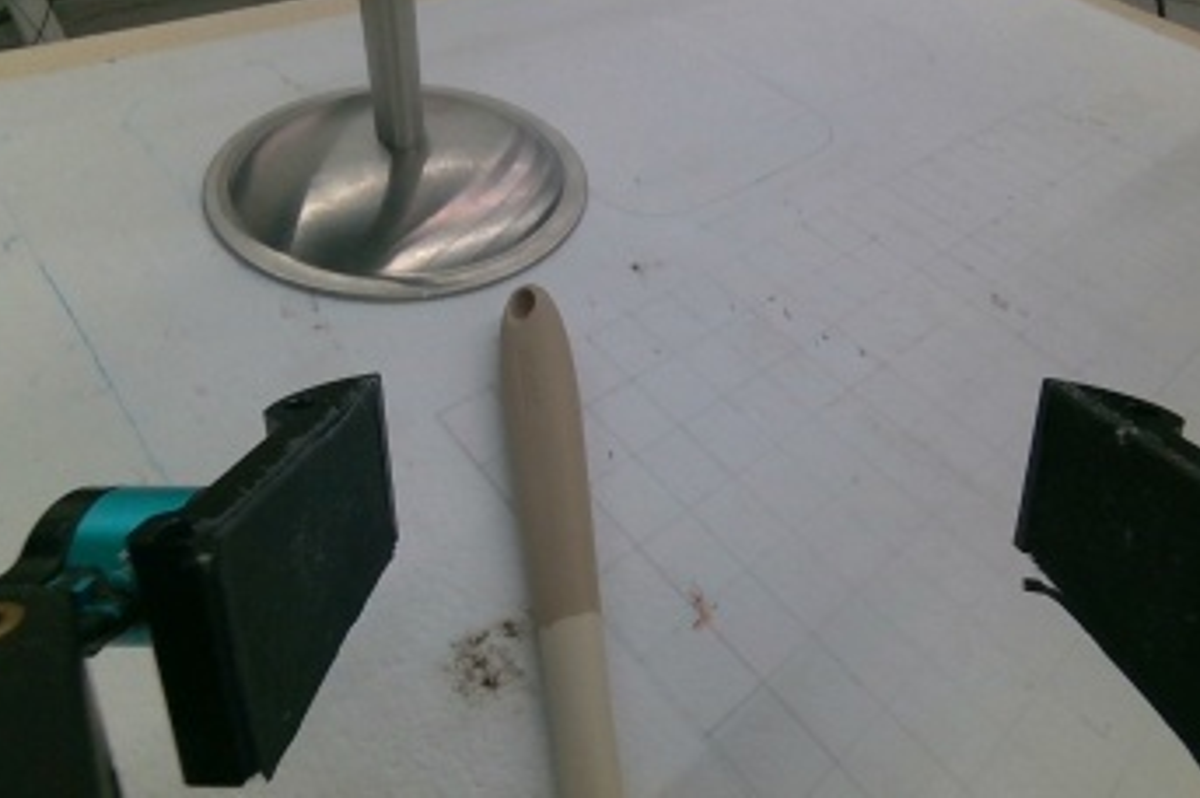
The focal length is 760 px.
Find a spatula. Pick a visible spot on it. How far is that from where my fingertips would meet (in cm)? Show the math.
Where the fingertips would meet: pixel (695, 428), depth ≈ 11.4 cm
Spatula: pixel (558, 537), depth ≈ 19.8 cm
Ahead = object depth - fingertip depth = 19.8 - 11.4 = 8.4 cm
Right of the fingertips ≈ -2.8 cm
Down from the fingertips ≈ 3.4 cm
Distance = √(ahead² + right² + down²) = √(8.4² + (-2.8)² + 3.4²) = 9.5 cm
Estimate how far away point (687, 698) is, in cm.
18.4
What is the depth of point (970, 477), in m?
0.241
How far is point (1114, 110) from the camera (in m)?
0.440
